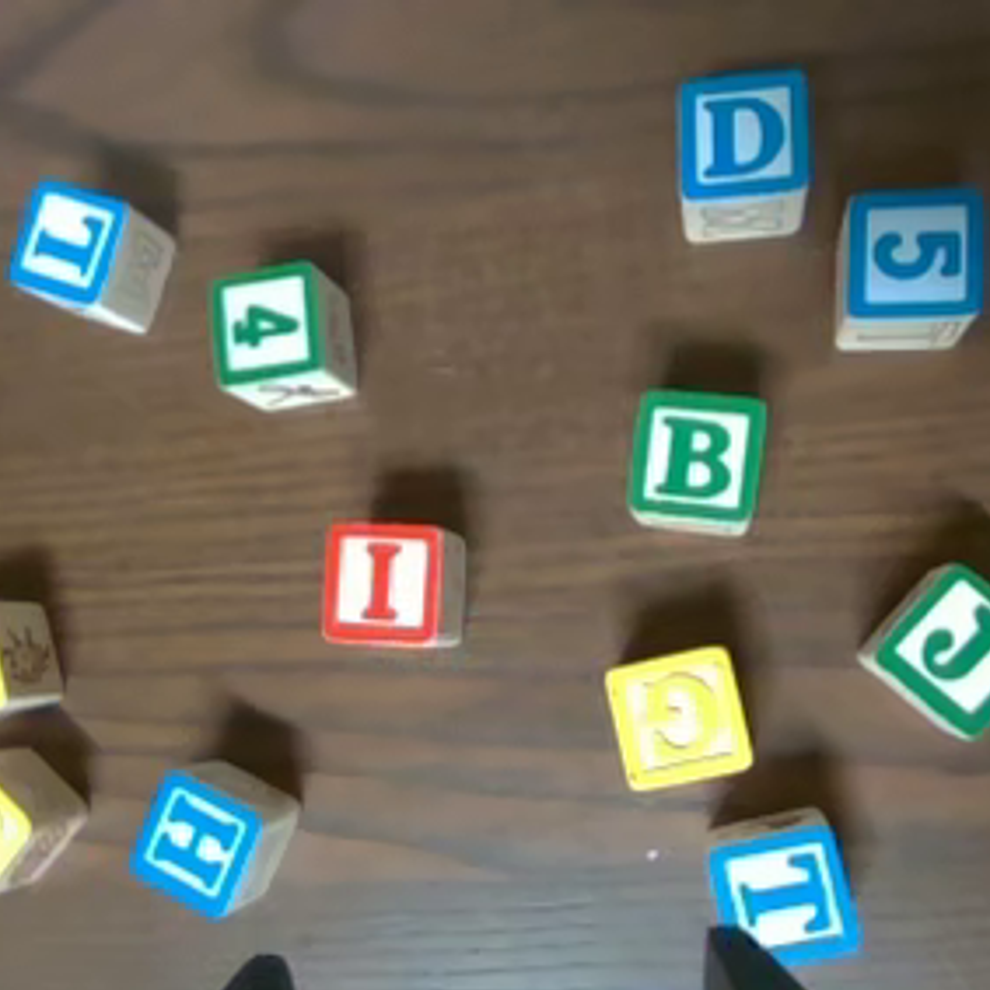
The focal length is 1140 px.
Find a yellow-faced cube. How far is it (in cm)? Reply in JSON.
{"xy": [676, 704], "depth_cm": 27.4}
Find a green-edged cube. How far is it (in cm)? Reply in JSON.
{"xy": [956, 652], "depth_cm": 26.0}
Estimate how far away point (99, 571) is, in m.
0.34
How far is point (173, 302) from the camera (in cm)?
33.8
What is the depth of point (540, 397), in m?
0.31
